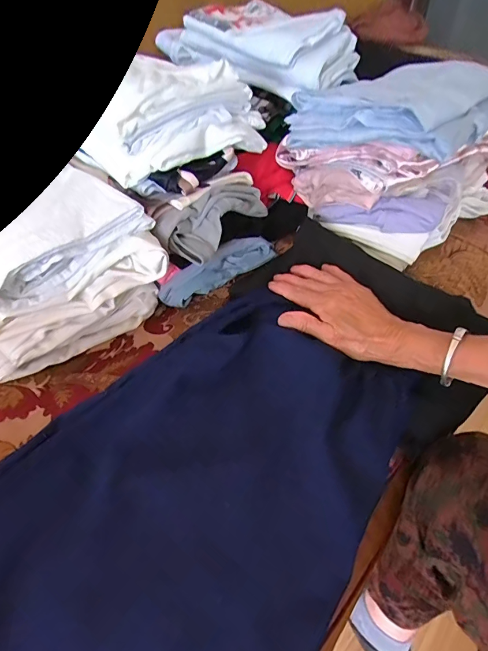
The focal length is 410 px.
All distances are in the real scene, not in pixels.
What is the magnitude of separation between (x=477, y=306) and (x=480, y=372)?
0.24 m

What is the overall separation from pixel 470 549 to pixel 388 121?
1.458ft

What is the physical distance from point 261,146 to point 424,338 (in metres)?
0.31

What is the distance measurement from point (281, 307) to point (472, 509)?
9.85 inches

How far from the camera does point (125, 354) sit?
0.44m

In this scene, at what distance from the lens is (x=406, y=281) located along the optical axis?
1.586 feet

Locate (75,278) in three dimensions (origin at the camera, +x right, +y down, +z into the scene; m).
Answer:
(-0.173, -0.048, 0.421)

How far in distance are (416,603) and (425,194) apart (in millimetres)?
482

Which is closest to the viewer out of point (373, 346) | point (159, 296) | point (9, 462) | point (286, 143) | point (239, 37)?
point (9, 462)

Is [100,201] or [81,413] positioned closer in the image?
[81,413]

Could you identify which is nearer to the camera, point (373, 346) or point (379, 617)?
point (373, 346)

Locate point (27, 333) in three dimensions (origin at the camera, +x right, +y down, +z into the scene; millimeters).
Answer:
(-212, 7, 400)

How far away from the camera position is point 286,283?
0.46m

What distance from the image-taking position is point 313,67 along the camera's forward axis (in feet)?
1.91

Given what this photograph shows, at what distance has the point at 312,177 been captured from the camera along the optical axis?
57.7 centimetres

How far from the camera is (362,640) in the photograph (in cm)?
58.2

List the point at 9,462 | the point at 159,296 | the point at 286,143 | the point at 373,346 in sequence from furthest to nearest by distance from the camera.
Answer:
1. the point at 286,143
2. the point at 159,296
3. the point at 373,346
4. the point at 9,462

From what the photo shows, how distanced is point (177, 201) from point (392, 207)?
27.1 cm

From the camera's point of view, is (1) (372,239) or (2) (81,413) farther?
(1) (372,239)

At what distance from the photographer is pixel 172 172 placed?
18.01 inches

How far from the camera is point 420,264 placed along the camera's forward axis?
54.8 cm

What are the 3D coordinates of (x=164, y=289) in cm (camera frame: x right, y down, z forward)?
(-9.6, -4.4, 49.2)

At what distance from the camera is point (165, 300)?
0.50 m
